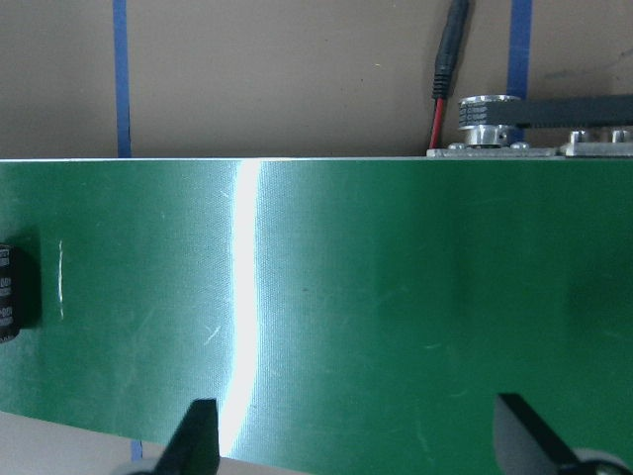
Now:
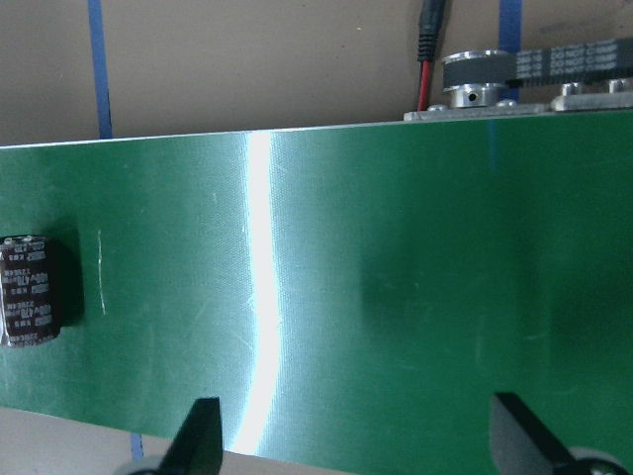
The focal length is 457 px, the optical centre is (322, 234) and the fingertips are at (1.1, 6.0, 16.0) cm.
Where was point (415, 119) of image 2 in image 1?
[438, 156]
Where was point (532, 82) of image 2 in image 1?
[540, 125]
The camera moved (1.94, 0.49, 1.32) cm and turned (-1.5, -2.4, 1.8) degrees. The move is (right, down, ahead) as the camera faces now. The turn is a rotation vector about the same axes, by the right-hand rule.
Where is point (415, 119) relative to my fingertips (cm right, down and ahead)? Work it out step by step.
Match in image 1: (438, 156)
Lens distortion: small
Corrected for the turn = (438, 156) rotated by (1.5, 2.4, -1.8) degrees = (456, 139)
Shift in x = 456 - 415 = 41 px
Pixels from centre = 456 - 322 = 134 px
Depth = (focal length · move right - pixels from centre · move ahead) / shift = (457 · 1.94 - 134 · 1.32) / 41 = (886.58 - 176.88) / 41 = 709.7 / 41 = 17.3 cm
Right of the camera = (x - centre x) · depth / focal length = (415 - 322) · 17.3 / 457 = 3.5 cm
Down from the camera = (y - centre y) · depth / focal length = (119 - 234) · 17.3 / 457 = -4.4 cm
Offset = (right, down, depth) - fingertips = (3.5, -4.4, 17.3) - (1.1, 6.0, 16.0) = (2.4, -10.4, 1.3) cm
Is that point where the fingertips would close? no
